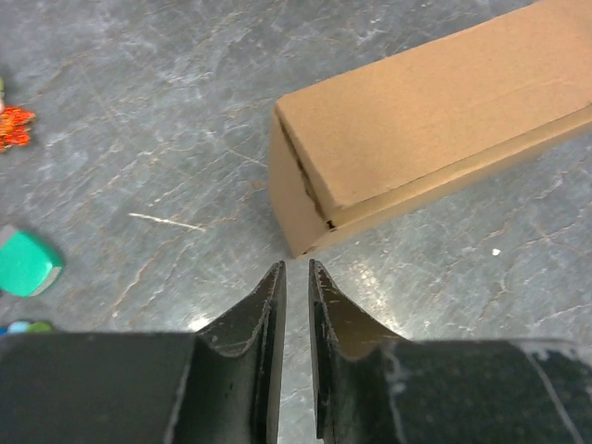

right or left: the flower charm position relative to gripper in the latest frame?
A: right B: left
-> B: left
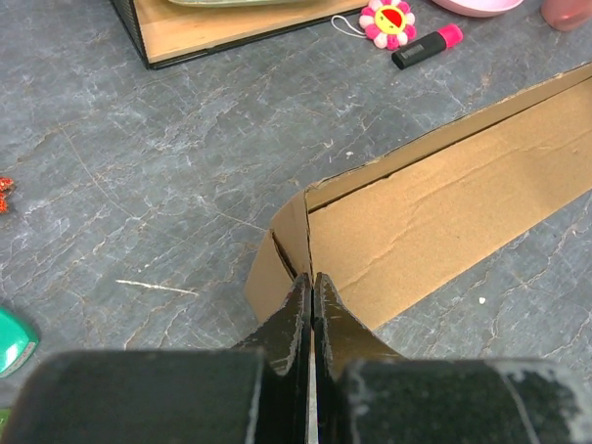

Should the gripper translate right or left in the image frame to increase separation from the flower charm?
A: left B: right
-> A: left
